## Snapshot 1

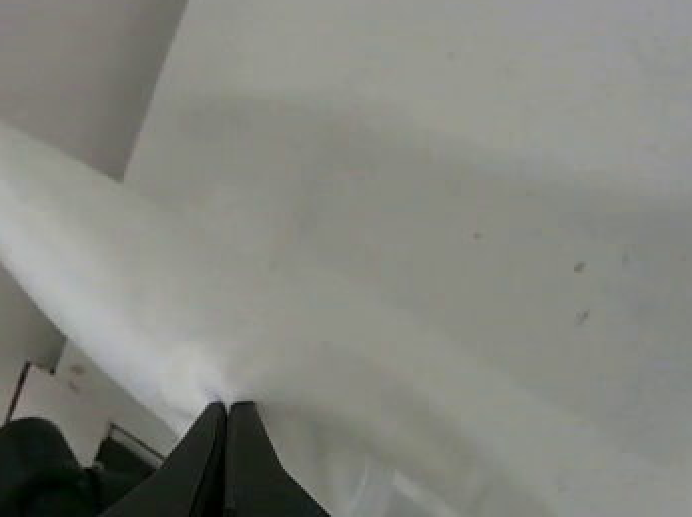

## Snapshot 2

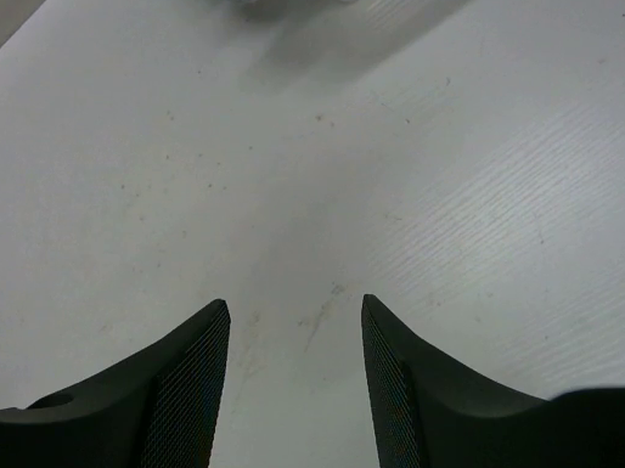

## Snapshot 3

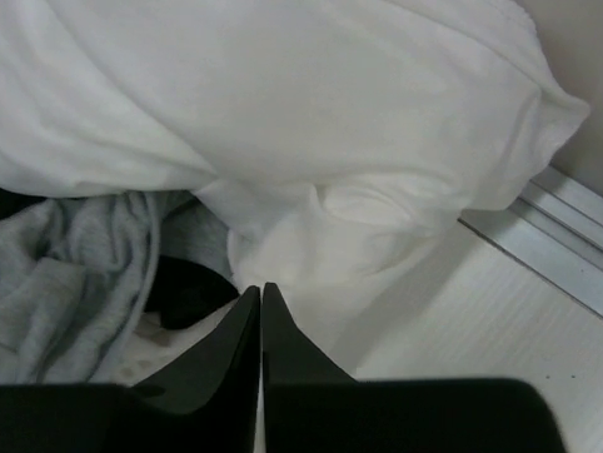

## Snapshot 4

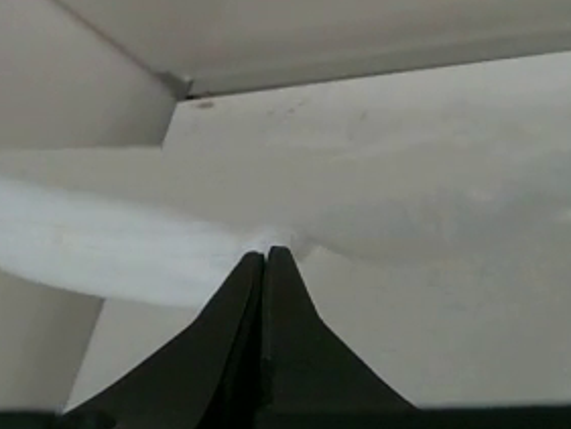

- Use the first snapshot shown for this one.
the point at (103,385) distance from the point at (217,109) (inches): 10.8
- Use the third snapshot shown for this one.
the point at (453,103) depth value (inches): 7.1
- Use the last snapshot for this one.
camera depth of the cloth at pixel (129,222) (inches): 12.0
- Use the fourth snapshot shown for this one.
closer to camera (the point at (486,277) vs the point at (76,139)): point at (486,277)
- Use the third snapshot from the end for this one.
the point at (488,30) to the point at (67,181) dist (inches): 15.2
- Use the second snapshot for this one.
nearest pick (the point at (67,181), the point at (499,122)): point at (499,122)
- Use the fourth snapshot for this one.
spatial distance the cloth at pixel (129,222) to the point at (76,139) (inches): 27.9
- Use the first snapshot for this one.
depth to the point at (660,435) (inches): 14.6
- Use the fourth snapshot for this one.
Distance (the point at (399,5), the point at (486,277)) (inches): 10.3
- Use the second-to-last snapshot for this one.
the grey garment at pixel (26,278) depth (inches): 8.3
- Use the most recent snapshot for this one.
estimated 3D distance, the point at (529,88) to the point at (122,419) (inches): 25.7
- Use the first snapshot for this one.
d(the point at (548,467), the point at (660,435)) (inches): 2.2
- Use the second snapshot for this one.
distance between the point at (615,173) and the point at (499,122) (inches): 2.9
